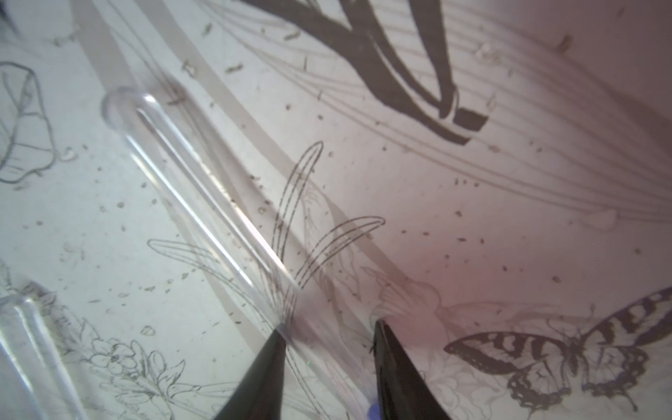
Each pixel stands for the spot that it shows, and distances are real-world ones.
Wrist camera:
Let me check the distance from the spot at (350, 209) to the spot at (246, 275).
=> about 46 millimetres
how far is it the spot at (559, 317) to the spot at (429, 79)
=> about 96 millimetres
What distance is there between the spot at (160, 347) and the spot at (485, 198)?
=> about 142 millimetres
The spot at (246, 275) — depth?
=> about 89 millimetres
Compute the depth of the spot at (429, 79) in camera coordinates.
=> about 65 millimetres
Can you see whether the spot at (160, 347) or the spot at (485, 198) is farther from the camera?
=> the spot at (160, 347)
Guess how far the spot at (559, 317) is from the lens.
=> about 89 millimetres
